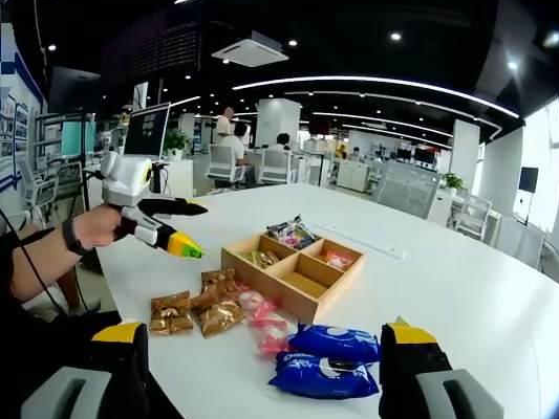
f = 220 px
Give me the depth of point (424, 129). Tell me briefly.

The distance from the camera to point (424, 129) is 5.12m.

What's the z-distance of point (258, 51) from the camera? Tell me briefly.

The z-distance from the camera to point (258, 51) is 2.74m.

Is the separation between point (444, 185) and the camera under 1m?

No

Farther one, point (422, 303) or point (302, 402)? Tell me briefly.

When point (422, 303) and point (302, 402) are compared by camera distance, the farther is point (422, 303).

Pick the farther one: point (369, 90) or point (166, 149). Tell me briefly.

Of point (369, 90) and point (166, 149), the camera is farther from point (369, 90).

